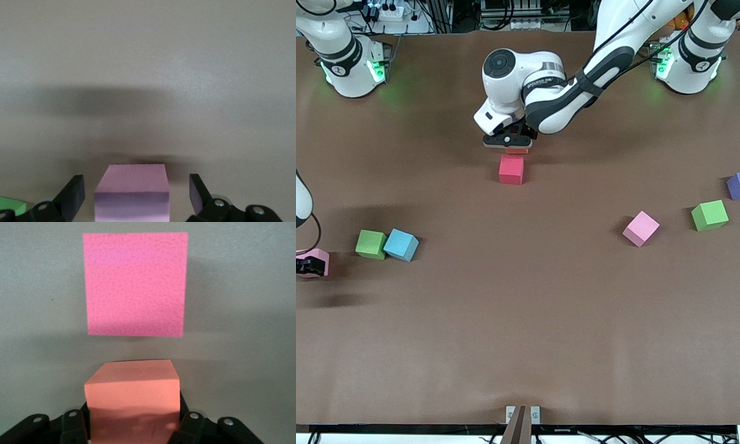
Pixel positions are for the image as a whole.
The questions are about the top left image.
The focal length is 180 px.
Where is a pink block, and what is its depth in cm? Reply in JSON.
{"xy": [131, 192], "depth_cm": 13.4}
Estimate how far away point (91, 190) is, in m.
0.197
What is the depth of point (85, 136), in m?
0.190
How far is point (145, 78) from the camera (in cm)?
18.3
